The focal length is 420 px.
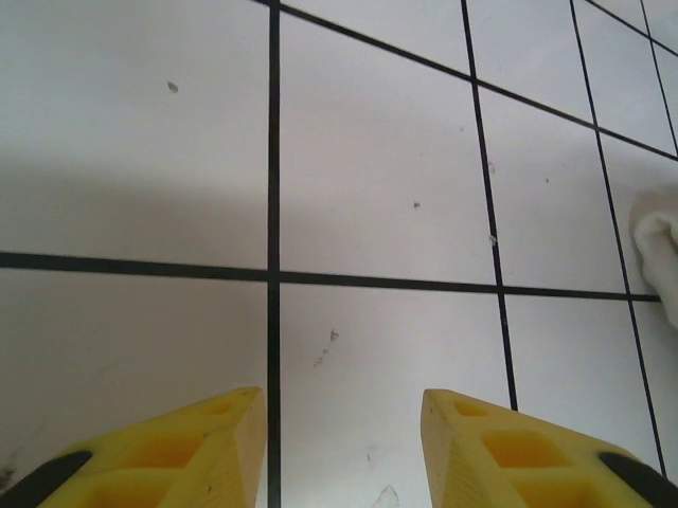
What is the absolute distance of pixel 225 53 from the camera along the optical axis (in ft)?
0.45

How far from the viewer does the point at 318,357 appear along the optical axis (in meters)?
0.13

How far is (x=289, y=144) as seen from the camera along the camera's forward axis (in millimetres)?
141

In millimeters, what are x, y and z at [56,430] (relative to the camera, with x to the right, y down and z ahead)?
(-64, 39, 94)

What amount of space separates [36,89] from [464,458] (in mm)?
130

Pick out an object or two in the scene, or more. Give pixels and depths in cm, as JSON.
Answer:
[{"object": "t-shirt", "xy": [657, 249], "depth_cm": 24.1}]

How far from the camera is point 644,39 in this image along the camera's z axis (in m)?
0.31

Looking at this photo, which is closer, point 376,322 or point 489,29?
point 376,322

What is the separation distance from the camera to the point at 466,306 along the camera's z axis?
16.3 centimetres

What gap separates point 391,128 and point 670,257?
7.77 inches

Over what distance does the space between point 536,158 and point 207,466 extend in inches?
8.07

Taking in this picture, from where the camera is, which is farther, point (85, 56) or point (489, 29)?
point (489, 29)

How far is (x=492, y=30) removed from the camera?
0.702 ft

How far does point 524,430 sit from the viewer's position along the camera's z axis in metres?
0.07

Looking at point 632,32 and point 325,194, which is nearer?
point 325,194

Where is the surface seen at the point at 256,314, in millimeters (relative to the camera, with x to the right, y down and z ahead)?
(-23, 17, 122)

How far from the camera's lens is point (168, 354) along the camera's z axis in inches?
4.28

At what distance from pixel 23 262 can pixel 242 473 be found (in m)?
0.07
